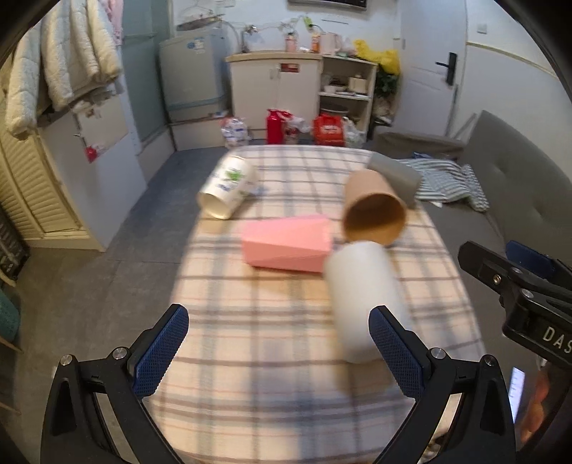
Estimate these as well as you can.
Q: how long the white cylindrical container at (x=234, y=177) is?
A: Around 10.1cm.
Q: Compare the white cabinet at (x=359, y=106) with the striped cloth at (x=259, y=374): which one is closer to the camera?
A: The striped cloth.
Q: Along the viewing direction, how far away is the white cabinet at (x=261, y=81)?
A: Around 140.9cm.
